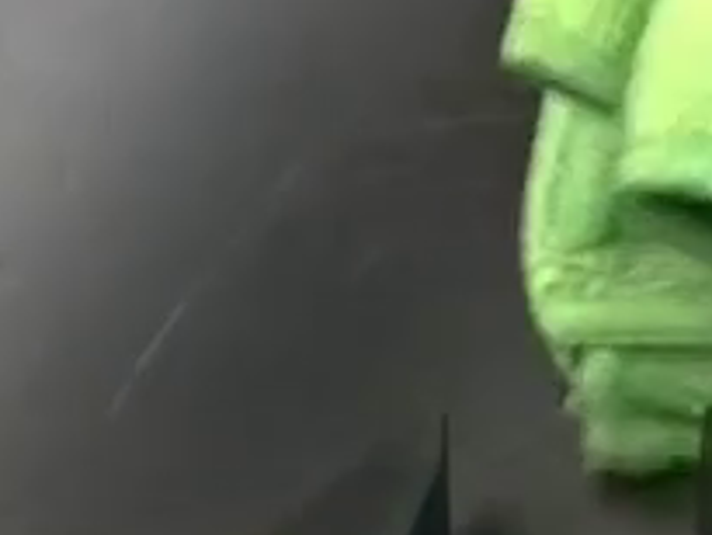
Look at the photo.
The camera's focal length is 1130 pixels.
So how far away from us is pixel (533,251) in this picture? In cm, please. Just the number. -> 12.1
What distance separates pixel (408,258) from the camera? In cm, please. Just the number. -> 14.5
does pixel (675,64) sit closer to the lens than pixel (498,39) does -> yes
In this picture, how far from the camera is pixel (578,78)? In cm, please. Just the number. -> 10.1
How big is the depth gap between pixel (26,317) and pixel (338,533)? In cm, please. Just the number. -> 8.2
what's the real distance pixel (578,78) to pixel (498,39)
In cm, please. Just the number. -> 6.4
